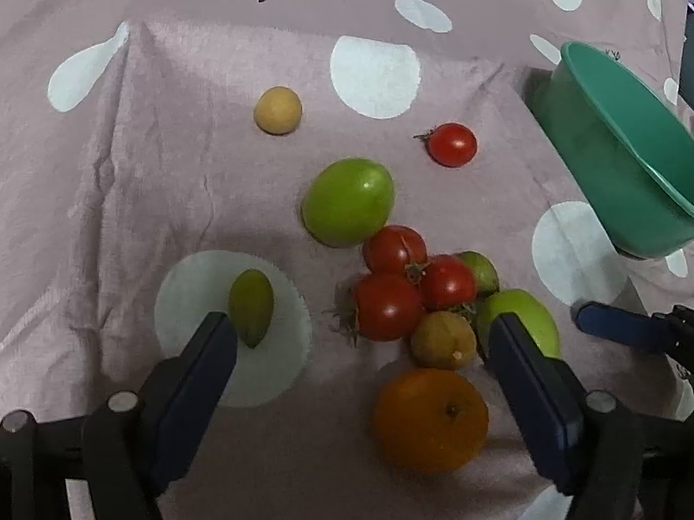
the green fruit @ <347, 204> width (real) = 3.7 cm
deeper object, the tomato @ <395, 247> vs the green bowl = the green bowl
